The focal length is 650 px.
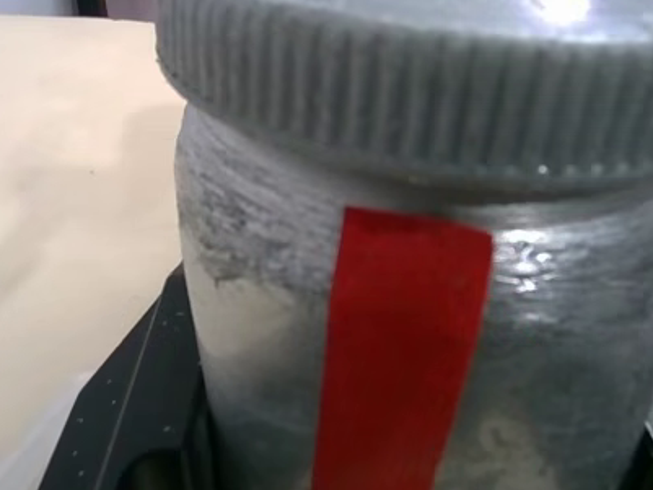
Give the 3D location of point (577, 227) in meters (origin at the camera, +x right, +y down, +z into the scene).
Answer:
(0.021, -0.002, 0.054)

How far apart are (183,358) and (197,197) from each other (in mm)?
18

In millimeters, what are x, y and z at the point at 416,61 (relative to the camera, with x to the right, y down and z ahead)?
(7, -14, 50)

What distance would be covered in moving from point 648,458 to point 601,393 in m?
0.011

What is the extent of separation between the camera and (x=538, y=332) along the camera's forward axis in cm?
5.5

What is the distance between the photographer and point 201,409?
63 mm

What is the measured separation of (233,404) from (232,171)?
0.072 ft

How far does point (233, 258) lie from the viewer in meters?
0.057

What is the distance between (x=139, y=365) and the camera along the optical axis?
67mm

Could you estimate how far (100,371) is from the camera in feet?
0.222

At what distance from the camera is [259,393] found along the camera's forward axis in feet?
0.192

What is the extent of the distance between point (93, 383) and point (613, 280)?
0.168 feet

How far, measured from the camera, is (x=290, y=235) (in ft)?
0.182

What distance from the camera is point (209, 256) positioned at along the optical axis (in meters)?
0.058

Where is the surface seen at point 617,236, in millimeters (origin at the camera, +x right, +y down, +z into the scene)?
(25, -1, 55)

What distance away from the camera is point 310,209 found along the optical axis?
0.181ft
